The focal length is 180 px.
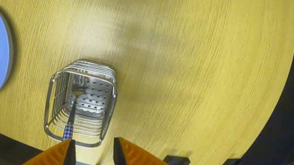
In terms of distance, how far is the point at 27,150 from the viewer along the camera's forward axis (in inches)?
16.70

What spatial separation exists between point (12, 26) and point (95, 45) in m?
0.155

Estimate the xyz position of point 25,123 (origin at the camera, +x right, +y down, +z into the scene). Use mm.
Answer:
(-226, 96, 292)

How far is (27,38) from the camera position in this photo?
0.815 feet

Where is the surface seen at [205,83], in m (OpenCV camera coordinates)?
(0.105, 0.004, 0.320)

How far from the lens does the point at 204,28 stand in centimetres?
29.1

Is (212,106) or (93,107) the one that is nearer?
(93,107)

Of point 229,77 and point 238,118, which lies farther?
point 238,118

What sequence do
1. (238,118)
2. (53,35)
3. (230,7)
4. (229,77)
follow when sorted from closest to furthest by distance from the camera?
(53,35) < (230,7) < (229,77) < (238,118)

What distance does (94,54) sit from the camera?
10.85 inches

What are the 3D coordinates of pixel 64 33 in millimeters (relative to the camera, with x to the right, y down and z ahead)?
(-127, -87, 258)

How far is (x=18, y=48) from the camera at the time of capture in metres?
0.251

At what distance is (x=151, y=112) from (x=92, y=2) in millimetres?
229

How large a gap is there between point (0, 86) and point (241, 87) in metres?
0.443

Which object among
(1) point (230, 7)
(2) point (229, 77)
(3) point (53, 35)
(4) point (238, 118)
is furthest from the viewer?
(4) point (238, 118)

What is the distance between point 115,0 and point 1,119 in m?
0.342

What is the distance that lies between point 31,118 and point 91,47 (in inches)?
7.62

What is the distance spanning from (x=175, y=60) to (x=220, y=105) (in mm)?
138

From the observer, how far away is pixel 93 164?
34.4 centimetres

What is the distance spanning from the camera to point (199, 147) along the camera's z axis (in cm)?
36.3

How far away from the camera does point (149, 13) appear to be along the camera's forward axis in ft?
0.886

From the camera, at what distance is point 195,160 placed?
0.373m

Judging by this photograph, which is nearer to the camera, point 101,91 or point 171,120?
point 101,91
